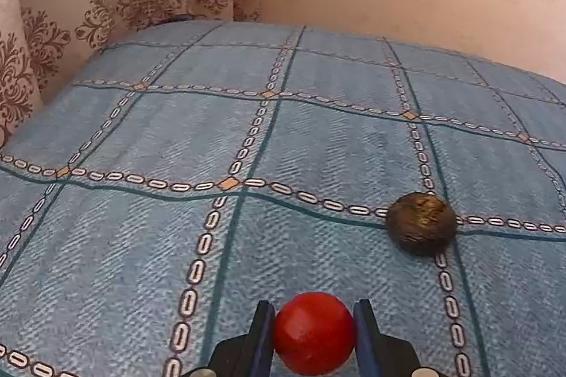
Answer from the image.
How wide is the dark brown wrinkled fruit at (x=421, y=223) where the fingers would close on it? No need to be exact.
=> roughly 4 cm
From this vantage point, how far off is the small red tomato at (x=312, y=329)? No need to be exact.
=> roughly 11 cm
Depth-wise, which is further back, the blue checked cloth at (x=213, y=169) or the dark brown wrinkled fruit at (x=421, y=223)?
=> the blue checked cloth
